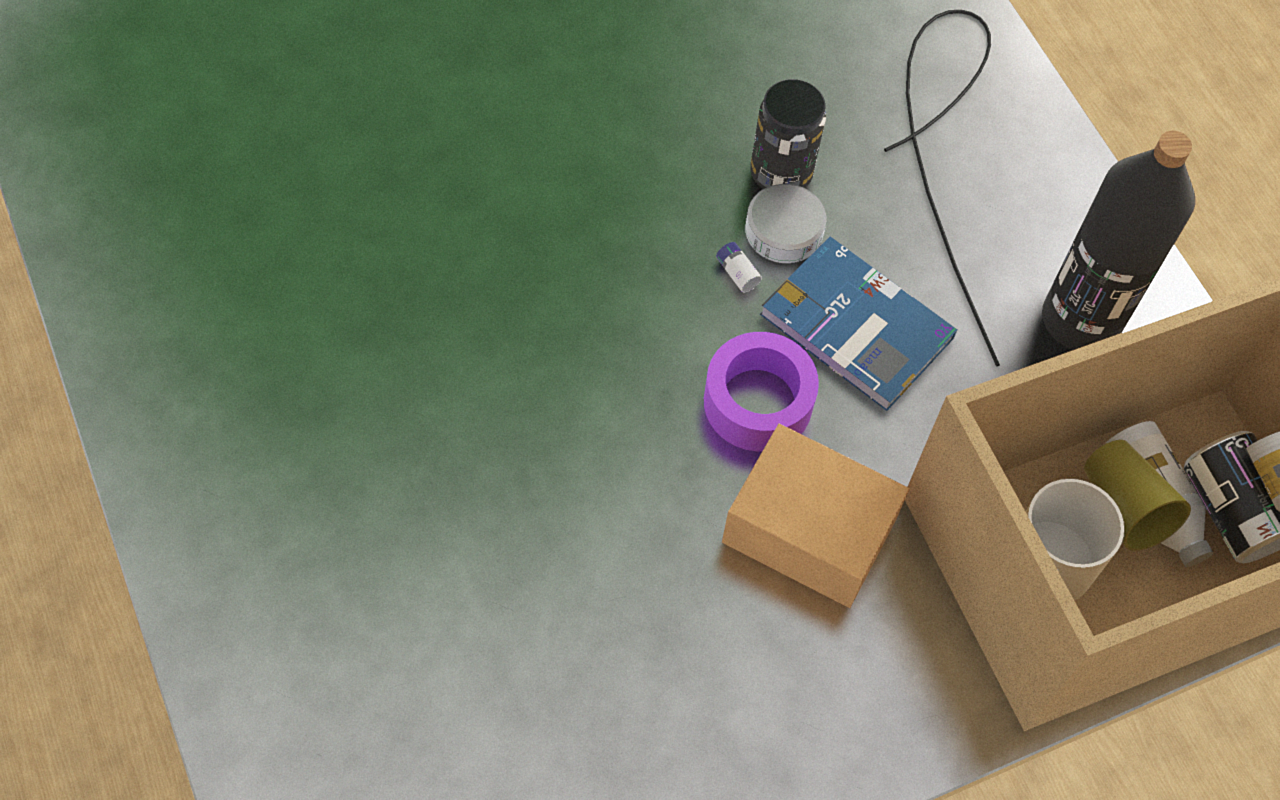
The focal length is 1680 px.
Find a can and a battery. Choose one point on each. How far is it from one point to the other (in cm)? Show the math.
Can: pixel (1236, 496), depth ~ 160.0 cm
Battery: pixel (738, 267), depth ~ 178.6 cm
Gap in the image plane ~ 51.7 cm
Depth gap = 178.6 - 160.0 = 18.6 cm
Distance = sqrt(gap in the image plane**2 + depth gap**2) = sqrt(51.7**2 + 18.6**2) = 54.9 cm
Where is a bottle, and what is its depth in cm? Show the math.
Location: (1121, 244)
Edges: (1084, 220), (1164, 260)
Span in pixels = sqrt((1164 - 1084)**2 + (260 - 220)**2) = 89 px
True span ~ 8.5 cm
Distance from the camera = focal length * true span / span in pixels = 1680 * 8.5 / 89 = 160.4 cm
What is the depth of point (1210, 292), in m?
2.913
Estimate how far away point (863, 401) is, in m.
1.746
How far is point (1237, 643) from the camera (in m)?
1.633
